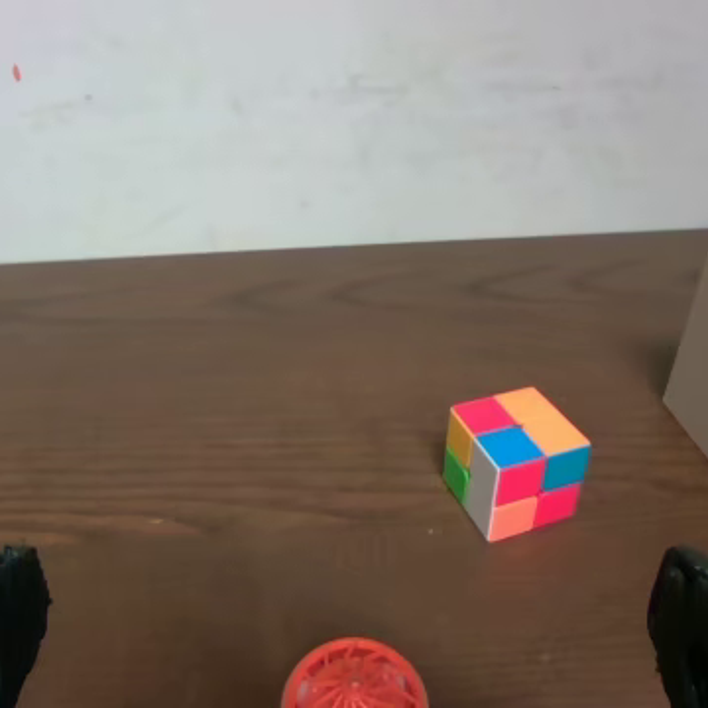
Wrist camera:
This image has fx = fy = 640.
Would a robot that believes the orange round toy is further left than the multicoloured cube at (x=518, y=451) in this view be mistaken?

No

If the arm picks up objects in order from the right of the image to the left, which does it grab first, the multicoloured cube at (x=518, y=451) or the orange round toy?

The multicoloured cube

